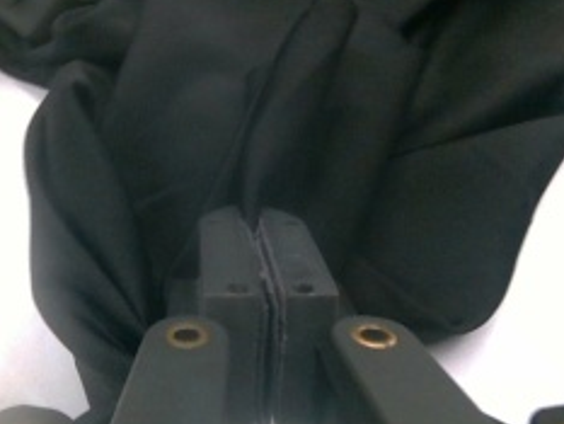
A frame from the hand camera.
**Question:** How far off is pixel [156, 110] from whoever took this picture? A rough figure will do.
**Answer:** 140 mm

**Question:** Work out how far pixel [294, 245] is from pixel [156, 110]. A rough figure will do.
**Answer:** 69 mm

**Question:** At what distance from the camera does pixel [238, 190] appear? A rough figure will do.
**Answer:** 125 mm

**Question:** What's the camera depth reading for pixel [323, 192]? A rough figure will do.
**Answer:** 133 mm

**Question:** please estimate depth for pixel [294, 245]
A rough figure will do.
**Answer:** 92 mm

**Question:** Tell me the distance between pixel [102, 112] and pixel [238, 190]. A rough figure will do.
**Answer:** 49 mm

